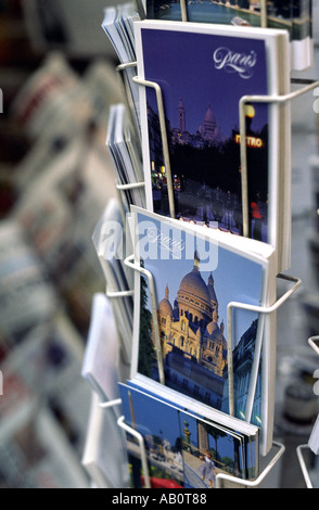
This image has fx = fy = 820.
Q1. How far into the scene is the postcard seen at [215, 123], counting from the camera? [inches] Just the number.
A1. 19.7

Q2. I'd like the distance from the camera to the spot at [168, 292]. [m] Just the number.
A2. 0.549

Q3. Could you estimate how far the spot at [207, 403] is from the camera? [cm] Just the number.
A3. 54.8

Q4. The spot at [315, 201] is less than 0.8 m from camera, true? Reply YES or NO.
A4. YES

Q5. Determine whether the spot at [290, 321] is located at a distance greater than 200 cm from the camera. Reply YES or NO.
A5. NO

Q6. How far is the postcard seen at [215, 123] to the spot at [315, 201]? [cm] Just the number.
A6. 16.7

